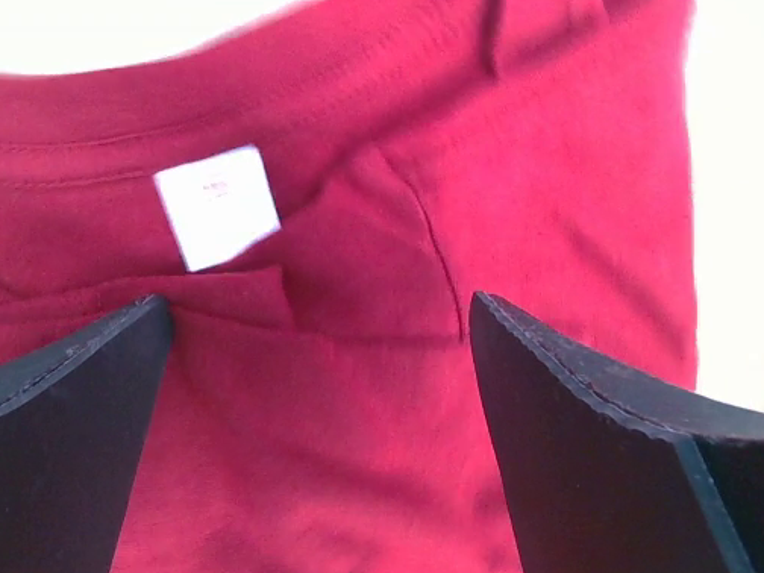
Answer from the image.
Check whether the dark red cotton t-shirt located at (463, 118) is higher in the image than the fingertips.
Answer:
yes
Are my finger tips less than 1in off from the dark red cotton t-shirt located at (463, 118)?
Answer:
no
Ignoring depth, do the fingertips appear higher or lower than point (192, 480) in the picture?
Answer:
higher
